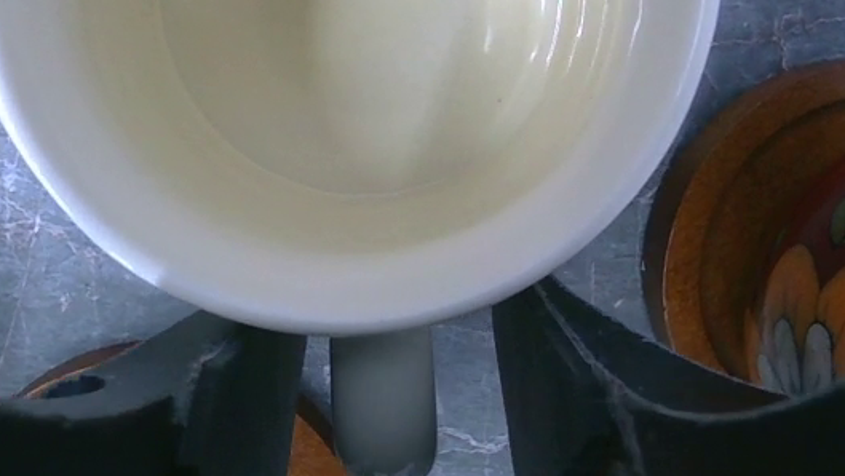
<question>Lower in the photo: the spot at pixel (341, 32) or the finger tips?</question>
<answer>the finger tips</answer>
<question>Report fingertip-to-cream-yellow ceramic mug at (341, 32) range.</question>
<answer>5.0 centimetres</answer>
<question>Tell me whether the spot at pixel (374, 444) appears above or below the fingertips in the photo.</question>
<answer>below</answer>
